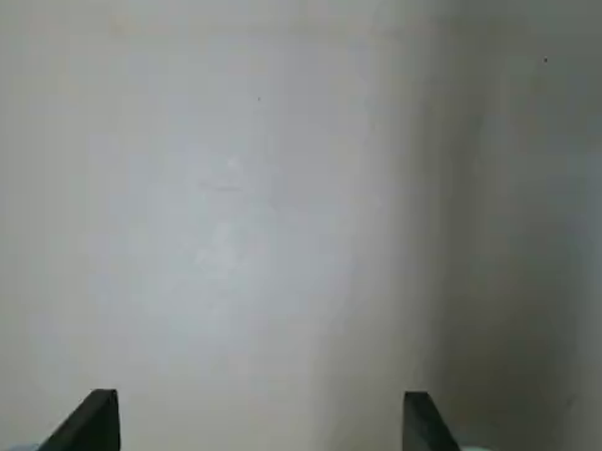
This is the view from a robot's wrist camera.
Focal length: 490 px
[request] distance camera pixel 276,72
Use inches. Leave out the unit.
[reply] 20.8
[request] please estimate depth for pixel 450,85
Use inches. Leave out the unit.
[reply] 20.5
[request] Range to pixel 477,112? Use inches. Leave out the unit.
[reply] 20.7
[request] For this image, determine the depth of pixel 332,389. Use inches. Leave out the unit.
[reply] 23.8
